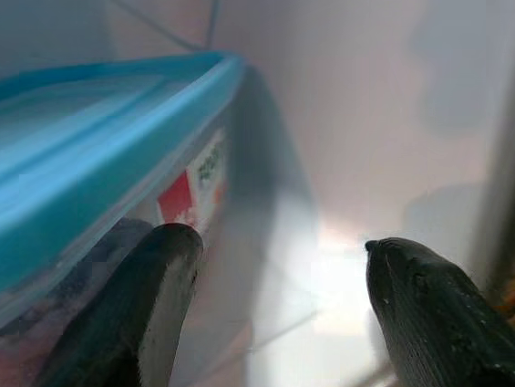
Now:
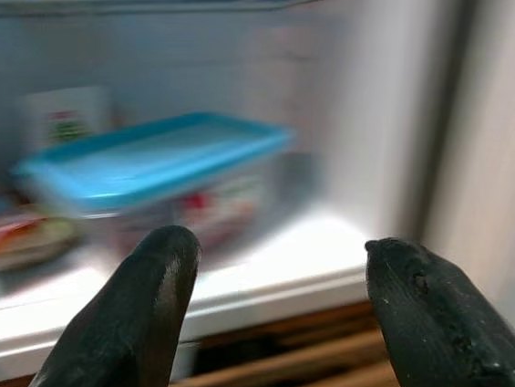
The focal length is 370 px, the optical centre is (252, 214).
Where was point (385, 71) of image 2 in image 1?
out of view
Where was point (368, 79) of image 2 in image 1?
out of view
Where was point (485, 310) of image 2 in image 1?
on the gripper
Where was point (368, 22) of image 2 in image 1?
out of view
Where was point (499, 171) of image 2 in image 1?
out of view
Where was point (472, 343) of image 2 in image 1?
on the gripper
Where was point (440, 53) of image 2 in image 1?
out of view
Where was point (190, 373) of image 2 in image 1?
out of view
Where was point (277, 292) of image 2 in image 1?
out of view
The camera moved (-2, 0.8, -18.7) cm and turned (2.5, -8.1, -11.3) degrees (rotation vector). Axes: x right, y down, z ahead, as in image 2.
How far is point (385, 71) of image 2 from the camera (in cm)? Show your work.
Match in image 1: out of view, so can't triangulate
Depth ≈ 24.2 cm
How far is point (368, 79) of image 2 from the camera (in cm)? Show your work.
Match in image 1: out of view, so can't triangulate
Depth ≈ 25.9 cm
